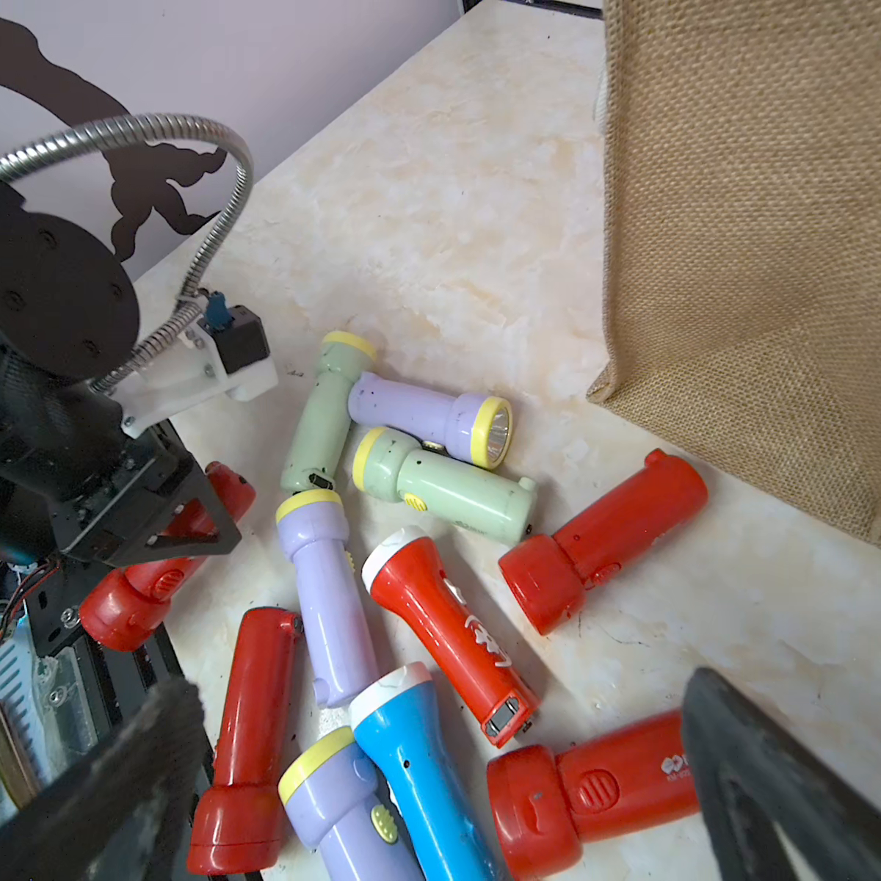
- Give the along-axis distance from the fingertip plane to the red flashlight at (555,567).
(A) 6.5 centimetres (B) 9.6 centimetres (C) 4.3 centimetres (D) 14.3 centimetres
- (D) 14.3 centimetres
- Is my end effector aligned on the lilac flashlight at (467,423) inside 2.8 centimetres?
(A) Yes (B) No
- (B) No
- Which horizontal and vertical shift centers the end effector on the blue flashlight at (393,711)?
(A) left: 2.6 centimetres / down: 14.6 centimetres (B) left: 2.6 centimetres / up: 14.6 centimetres (C) right: 2.6 centimetres / up: 14.6 centimetres (D) right: 2.6 centimetres / down: 14.6 centimetres
- (A) left: 2.6 centimetres / down: 14.6 centimetres
- How much does the wrist need to advance for the fingertips to be even with the lilac flashlight at (467,423)?
(A) 48.1 centimetres (B) 22.5 centimetres
- (B) 22.5 centimetres
- State whether the red flashlight at (555,567) appears left or right of the gripper.
(A) left (B) right
- (B) right
